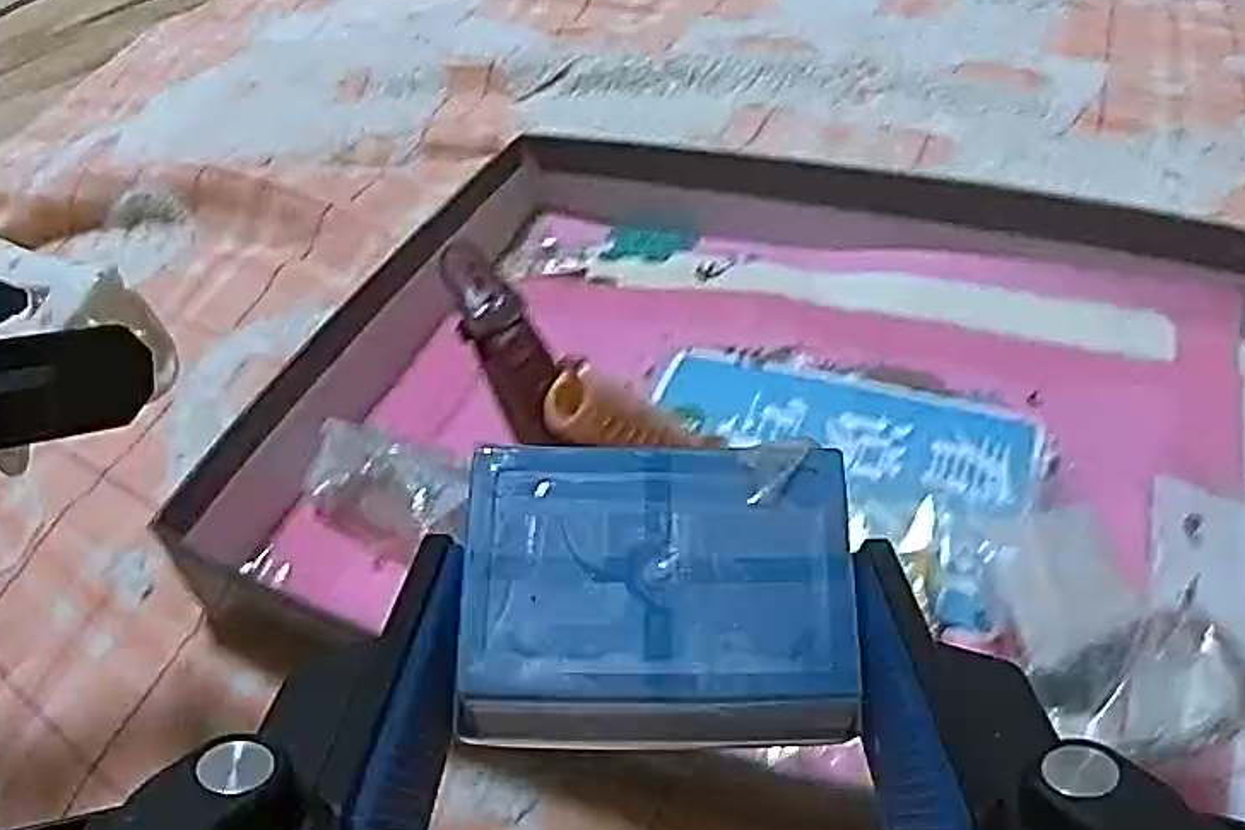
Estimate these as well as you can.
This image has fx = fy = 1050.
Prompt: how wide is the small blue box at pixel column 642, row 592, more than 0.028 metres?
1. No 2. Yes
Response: 2

